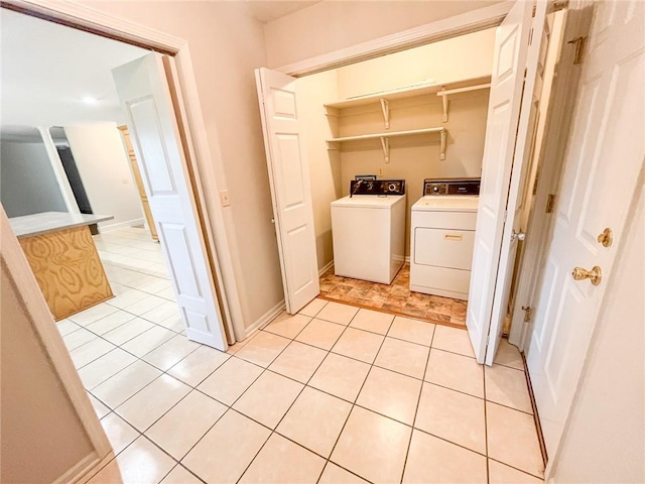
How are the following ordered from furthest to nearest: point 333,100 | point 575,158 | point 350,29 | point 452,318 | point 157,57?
point 333,100 > point 452,318 > point 350,29 > point 157,57 > point 575,158

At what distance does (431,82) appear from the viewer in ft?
7.91

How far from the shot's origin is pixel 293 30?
1829 millimetres

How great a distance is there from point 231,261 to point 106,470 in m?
1.20

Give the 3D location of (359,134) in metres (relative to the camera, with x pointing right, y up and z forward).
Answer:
(0.44, 1.28, 3.09)

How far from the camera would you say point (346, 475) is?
3.72ft

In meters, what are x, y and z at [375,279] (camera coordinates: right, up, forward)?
(0.57, -0.40, 2.76)

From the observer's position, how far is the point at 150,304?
2768 mm

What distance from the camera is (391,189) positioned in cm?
287

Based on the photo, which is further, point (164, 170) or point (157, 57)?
point (164, 170)

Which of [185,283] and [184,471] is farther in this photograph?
[185,283]

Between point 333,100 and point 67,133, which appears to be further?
point 67,133

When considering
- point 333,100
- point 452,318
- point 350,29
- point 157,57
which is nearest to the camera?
point 157,57

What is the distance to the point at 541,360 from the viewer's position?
52.1 inches

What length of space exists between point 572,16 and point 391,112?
1.73 metres

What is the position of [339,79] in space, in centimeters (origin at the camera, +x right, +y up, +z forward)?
(19, 189, 301)

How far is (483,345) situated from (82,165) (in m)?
7.64

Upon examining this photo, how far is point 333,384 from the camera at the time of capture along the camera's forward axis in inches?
62.6

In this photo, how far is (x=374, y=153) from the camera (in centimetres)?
308

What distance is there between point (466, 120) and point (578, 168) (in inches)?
67.6

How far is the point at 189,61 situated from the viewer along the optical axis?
4.79 ft

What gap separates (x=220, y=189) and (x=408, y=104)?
2189 mm

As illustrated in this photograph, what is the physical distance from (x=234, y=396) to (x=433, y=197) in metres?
2.42
